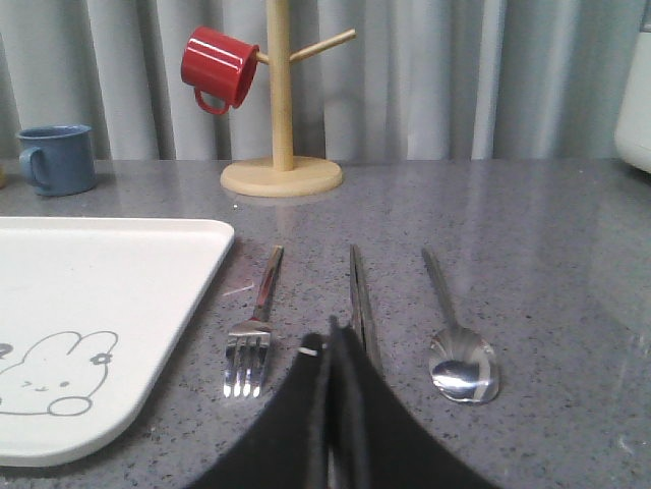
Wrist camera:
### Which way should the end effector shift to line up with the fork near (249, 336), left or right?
Left.

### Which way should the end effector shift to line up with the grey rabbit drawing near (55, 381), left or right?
Left.

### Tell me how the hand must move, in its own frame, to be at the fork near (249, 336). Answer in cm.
4.6 cm to the left, then 8.7 cm down, then 15.2 cm forward.

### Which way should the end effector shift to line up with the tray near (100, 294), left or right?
Left.

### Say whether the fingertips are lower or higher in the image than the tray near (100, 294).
Lower.

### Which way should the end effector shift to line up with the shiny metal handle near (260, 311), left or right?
Left.

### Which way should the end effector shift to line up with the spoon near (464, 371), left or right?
Right.

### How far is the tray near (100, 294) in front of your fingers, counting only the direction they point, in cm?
21.2 cm.

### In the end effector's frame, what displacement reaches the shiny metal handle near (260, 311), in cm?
4.4 cm to the left, then 9.1 cm down, then 18.8 cm forward.

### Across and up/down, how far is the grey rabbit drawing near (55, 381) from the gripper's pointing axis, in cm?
14.3 cm to the left, then 9.5 cm down.

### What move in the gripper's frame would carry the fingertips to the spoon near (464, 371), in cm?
7.1 cm to the right, then 9.1 cm down, then 12.7 cm forward.

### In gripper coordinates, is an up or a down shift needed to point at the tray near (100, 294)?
Down.

